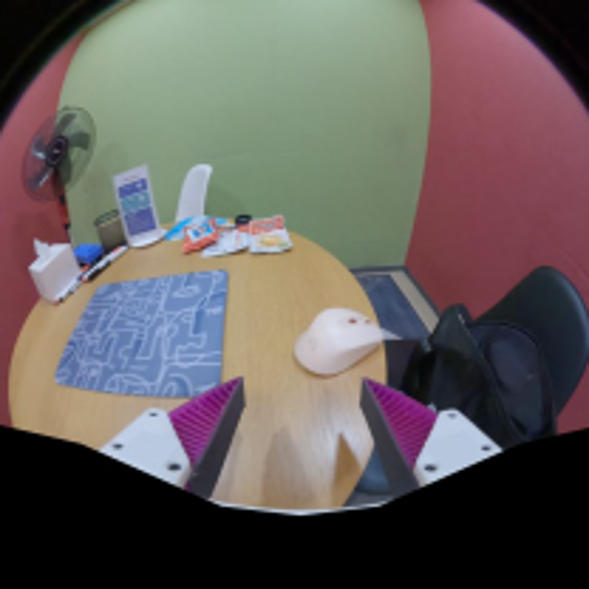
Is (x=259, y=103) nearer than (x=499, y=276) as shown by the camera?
No

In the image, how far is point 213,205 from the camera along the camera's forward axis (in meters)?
1.272

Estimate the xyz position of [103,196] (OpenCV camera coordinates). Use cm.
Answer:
(-116.1, -58.1, 105.6)

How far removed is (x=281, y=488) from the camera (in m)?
0.174

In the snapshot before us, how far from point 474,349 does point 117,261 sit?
75.2 cm

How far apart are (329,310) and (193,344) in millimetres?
181

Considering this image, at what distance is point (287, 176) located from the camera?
48.74 inches

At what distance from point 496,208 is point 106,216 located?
4.772 feet

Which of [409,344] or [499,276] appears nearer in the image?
[409,344]

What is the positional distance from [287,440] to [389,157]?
148.1 cm

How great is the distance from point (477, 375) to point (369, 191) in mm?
1312

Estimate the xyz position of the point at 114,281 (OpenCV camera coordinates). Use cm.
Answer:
(-38.0, -2.5, 41.9)

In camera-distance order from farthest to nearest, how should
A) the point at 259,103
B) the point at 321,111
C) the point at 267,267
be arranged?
1. the point at 321,111
2. the point at 259,103
3. the point at 267,267

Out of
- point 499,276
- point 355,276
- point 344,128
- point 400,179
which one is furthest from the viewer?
point 355,276

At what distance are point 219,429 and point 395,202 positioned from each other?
5.242 ft

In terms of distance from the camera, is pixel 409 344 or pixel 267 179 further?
pixel 267 179

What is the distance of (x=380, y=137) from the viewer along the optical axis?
1.128 metres

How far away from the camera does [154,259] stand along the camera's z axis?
0.484m

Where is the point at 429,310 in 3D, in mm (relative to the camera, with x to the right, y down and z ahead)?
(855, 102, 1414)

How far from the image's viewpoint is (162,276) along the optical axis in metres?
0.426

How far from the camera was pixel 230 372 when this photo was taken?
0.276 metres

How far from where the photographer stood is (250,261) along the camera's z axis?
464 mm

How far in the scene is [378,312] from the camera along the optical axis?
55.95 inches
